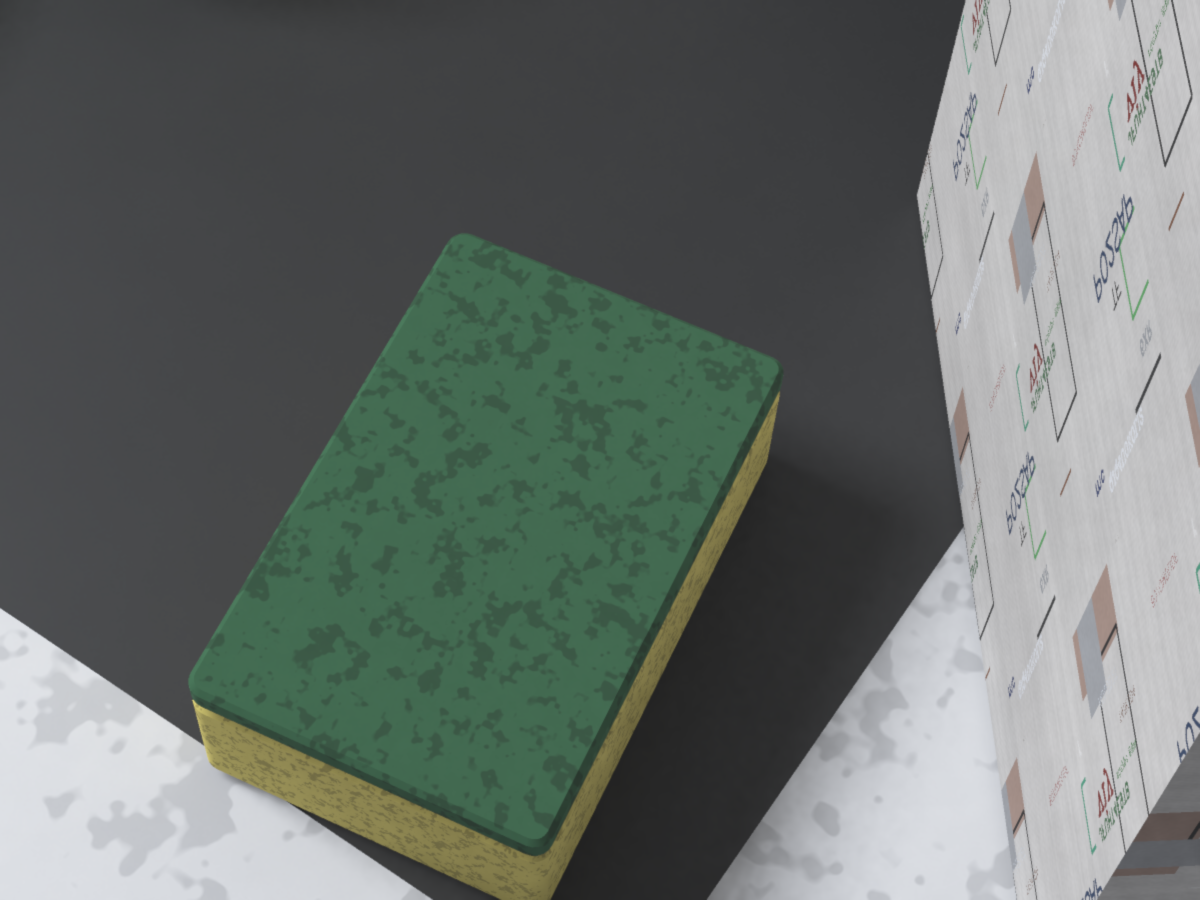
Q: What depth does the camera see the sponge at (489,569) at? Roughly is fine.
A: About 0.44 meters
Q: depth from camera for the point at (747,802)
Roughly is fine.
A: About 0.45 meters
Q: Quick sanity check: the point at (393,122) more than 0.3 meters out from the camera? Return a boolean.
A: True
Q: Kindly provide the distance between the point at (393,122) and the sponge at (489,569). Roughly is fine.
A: About 0.13 meters
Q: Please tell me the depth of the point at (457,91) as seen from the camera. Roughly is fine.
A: About 0.53 meters
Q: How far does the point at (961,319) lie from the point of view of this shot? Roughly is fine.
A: About 0.48 meters
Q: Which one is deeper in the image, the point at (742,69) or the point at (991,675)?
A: The point at (742,69)
